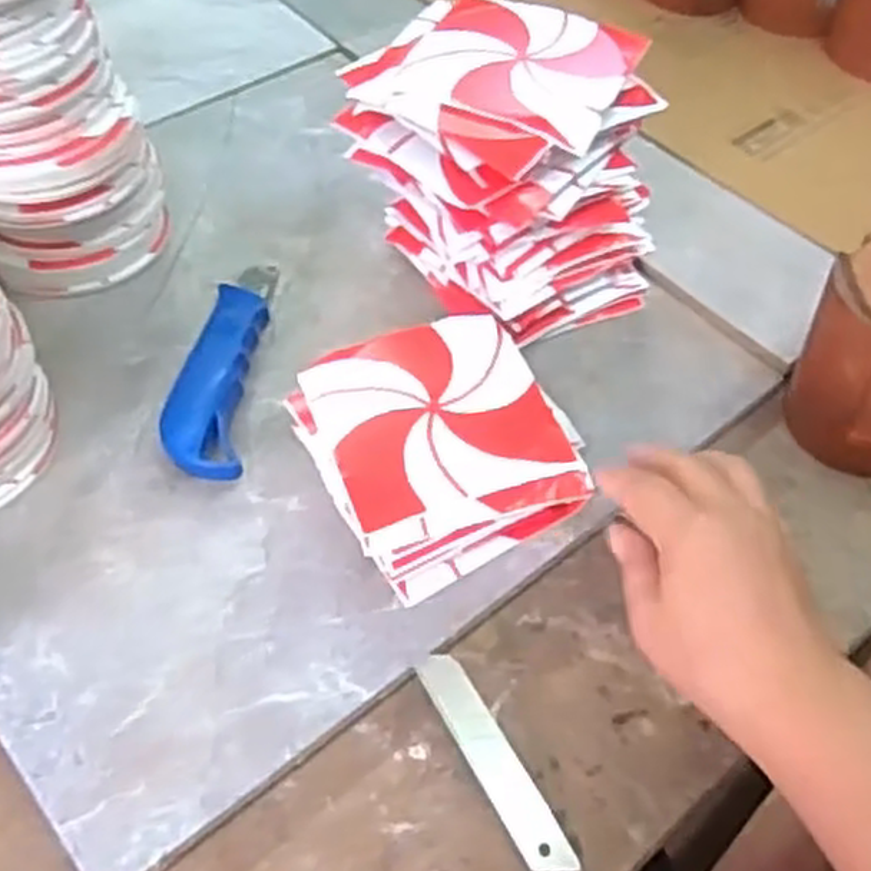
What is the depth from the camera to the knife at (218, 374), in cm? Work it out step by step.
Opposite edges: (246, 272), (207, 481)
True span across the line of sight ≈ 10.9 cm
Span in the image = √((246 − 207)² + (481 − 272)²) = 213 px
Focal length ≈ 1040 px
Depth = focal length × true span ÷ span in the image = 1040 × 10.9 ÷ 213 = 53.2 cm
